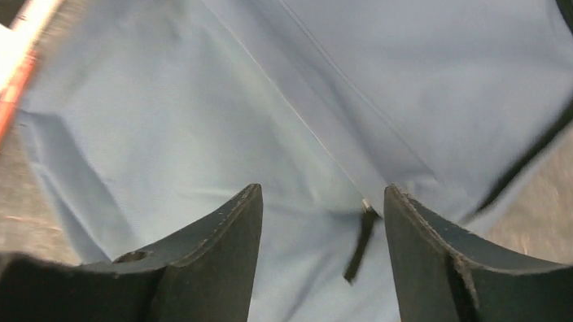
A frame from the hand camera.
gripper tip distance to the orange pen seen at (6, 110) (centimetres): 35
